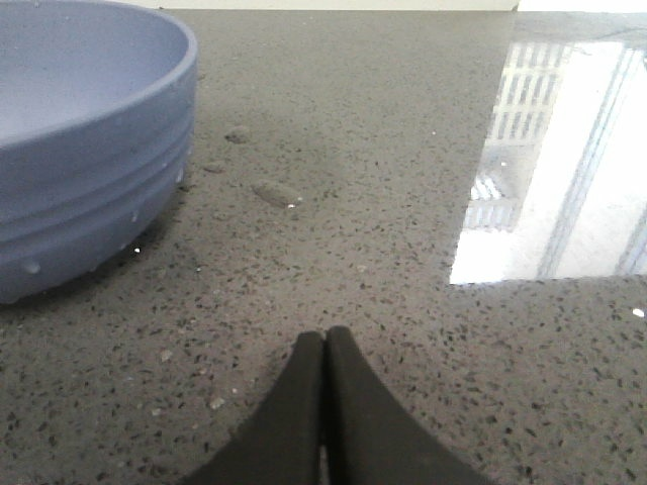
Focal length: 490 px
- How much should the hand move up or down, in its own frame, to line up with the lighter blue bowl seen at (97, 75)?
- Go 6 centimetres up.
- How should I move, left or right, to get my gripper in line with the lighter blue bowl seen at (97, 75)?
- Should be left.
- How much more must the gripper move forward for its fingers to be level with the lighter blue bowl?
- It's 12 centimetres.
